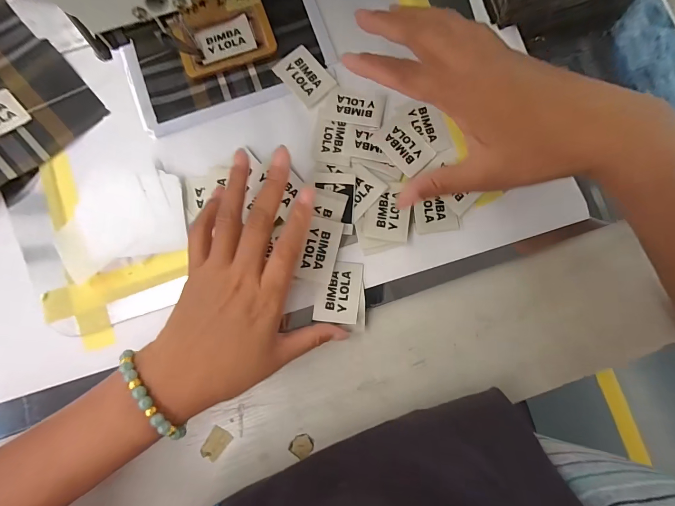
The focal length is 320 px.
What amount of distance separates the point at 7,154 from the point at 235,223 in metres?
0.22

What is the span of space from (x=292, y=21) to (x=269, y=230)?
0.21 m

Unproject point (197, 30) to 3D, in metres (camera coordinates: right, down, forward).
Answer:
(-0.124, -0.197, 0.288)

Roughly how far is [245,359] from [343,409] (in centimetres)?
10.4

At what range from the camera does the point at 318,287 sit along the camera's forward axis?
0.26 meters

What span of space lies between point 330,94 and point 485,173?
153 mm

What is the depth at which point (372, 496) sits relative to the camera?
0.551 feet

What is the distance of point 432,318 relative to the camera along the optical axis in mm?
277

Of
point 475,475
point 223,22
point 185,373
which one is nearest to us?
point 475,475

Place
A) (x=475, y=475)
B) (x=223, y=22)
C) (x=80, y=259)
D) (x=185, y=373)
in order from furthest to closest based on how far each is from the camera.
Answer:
(x=223, y=22) > (x=80, y=259) > (x=185, y=373) > (x=475, y=475)

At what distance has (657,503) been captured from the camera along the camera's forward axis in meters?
0.14

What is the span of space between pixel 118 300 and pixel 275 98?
0.694ft

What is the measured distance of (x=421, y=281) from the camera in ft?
0.88

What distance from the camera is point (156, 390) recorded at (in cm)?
20.2

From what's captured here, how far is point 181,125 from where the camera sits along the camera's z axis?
28.1cm

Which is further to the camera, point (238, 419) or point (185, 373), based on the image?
point (238, 419)

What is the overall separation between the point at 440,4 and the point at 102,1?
267 millimetres

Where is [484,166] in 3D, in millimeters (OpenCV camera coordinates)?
(92, -54, 202)

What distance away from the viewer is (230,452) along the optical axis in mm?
267

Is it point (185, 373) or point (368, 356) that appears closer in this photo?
point (185, 373)

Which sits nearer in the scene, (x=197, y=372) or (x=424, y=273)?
(x=197, y=372)

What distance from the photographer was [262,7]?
0.29 m

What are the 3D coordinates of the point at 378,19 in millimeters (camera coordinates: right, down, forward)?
(29, -164, 228)
